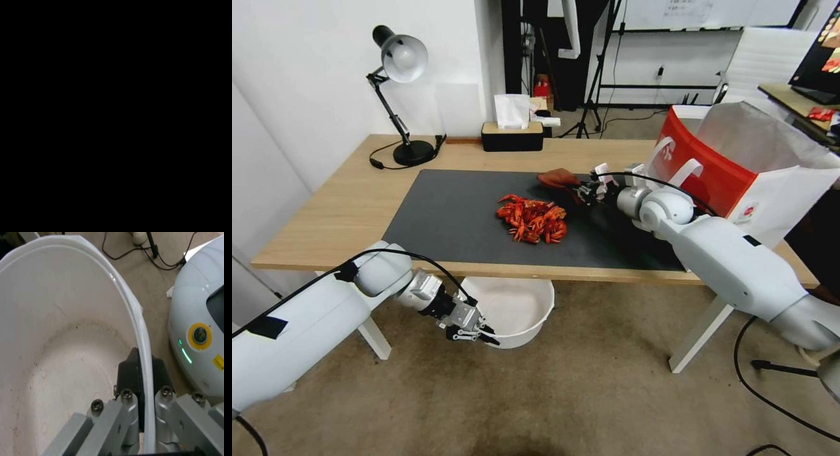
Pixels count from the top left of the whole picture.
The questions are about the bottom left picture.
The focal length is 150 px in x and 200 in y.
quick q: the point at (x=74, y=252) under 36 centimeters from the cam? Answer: yes
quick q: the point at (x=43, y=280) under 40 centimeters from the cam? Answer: yes
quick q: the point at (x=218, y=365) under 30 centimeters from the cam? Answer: no
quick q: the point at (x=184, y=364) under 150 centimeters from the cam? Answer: yes
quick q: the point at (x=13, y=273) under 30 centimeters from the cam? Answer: yes
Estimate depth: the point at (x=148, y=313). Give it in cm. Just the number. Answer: 91.8
